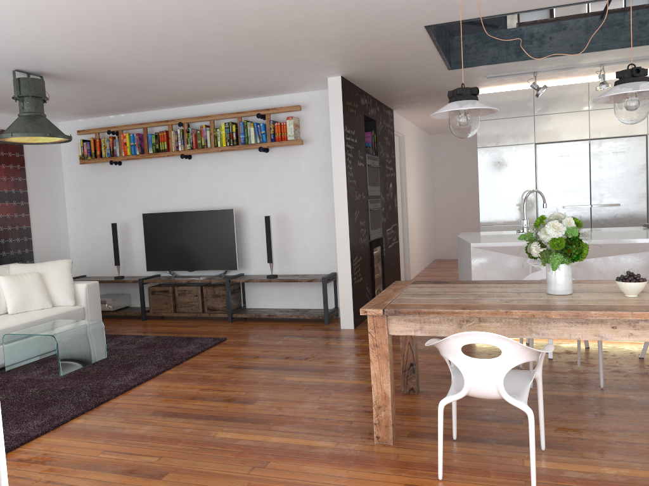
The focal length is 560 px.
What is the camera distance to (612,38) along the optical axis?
4.96m

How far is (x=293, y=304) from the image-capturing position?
6.44 metres

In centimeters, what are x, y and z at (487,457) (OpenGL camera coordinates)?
(80, -106, -277)

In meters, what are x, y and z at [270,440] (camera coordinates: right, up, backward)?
(-0.30, -1.09, -3.11)

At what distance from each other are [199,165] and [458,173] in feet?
20.0

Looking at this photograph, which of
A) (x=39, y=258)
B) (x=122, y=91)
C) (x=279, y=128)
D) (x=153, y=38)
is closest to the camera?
(x=153, y=38)

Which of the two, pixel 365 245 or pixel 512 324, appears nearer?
pixel 512 324

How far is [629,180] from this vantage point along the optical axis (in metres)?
6.11

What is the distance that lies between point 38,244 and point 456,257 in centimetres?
757

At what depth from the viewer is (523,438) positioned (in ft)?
9.70

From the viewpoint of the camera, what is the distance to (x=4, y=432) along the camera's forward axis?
3.37 metres

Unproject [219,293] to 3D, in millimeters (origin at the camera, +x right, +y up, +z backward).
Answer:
(-1194, -581, -6399)

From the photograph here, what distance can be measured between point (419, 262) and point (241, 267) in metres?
3.98

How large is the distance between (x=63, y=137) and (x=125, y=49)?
100 centimetres

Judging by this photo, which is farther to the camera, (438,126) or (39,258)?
(438,126)

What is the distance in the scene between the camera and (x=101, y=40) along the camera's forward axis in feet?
12.9

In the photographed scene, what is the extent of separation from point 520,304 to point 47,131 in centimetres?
388

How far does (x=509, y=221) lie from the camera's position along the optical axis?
6.53m

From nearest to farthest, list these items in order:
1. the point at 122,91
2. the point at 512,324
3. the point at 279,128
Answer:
the point at 512,324, the point at 122,91, the point at 279,128

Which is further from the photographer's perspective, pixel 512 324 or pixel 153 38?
pixel 153 38

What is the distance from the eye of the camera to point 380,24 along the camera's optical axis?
391cm

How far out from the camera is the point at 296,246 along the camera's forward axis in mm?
6363

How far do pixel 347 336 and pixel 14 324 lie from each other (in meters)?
2.95
